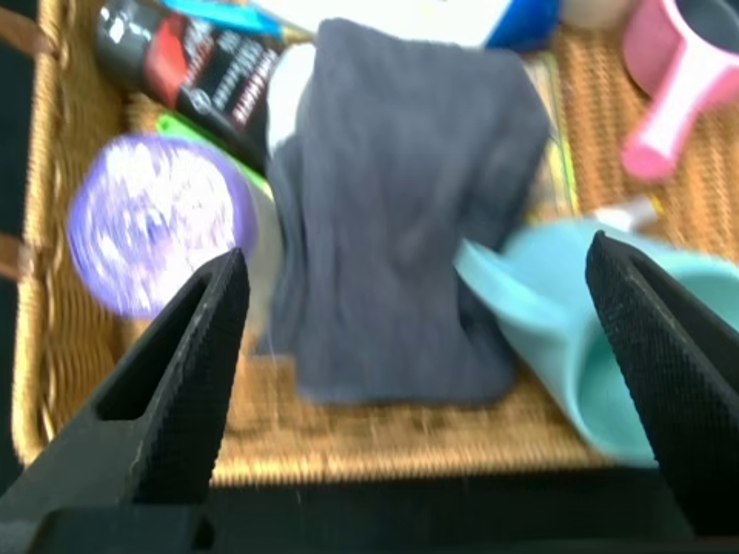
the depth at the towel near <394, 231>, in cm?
Approx. 21.5cm
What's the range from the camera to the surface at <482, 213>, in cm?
Approx. 21.4cm
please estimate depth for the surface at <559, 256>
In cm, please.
Approx. 20.0cm
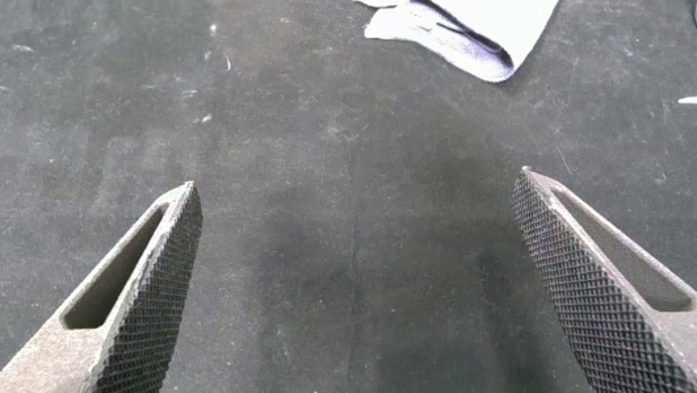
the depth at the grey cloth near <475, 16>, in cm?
Approx. 24.8cm
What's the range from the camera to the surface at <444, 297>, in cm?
Approx. 18.9cm
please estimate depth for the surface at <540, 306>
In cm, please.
Approx. 19.0cm
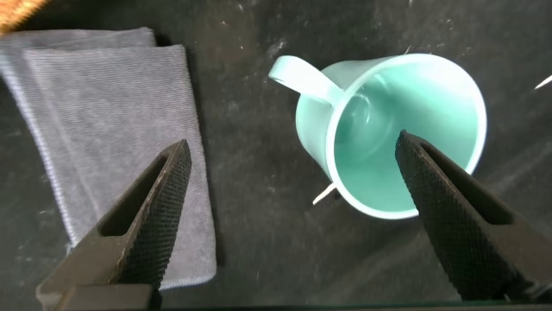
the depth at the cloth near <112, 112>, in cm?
Approx. 17.5cm
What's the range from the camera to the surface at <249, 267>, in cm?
Approx. 24.6cm
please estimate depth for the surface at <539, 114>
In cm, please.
Approx. 24.5cm
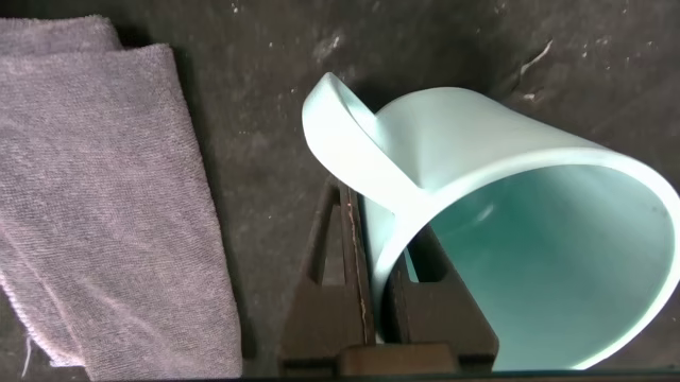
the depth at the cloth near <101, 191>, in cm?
Approx. 13.9cm
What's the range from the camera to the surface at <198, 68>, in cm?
Approx. 14.4cm
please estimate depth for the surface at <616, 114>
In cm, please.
Approx. 17.4cm
